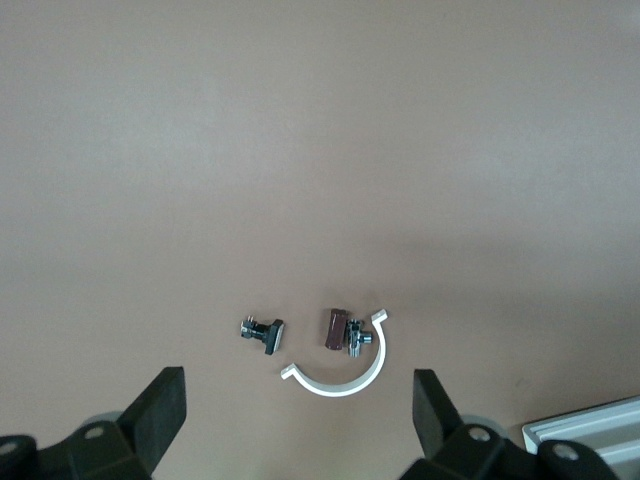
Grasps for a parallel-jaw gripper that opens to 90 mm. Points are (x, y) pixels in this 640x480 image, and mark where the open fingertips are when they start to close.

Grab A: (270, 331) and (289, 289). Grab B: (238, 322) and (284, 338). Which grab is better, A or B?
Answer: B

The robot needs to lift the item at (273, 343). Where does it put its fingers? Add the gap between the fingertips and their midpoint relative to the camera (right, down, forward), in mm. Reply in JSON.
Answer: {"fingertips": [[257, 345], [272, 310]], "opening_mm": 64, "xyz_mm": [-94, 136, 627]}

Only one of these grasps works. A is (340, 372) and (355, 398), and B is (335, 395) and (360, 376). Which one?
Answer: A

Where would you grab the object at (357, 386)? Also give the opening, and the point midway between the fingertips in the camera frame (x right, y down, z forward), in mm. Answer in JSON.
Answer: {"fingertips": [[354, 365], [361, 396]], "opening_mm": 56, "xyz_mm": [58, 228, 646]}

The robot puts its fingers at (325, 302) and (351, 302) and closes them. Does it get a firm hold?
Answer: No

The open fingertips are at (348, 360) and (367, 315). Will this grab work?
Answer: No

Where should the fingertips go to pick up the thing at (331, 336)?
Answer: [[325, 312], [363, 350]]

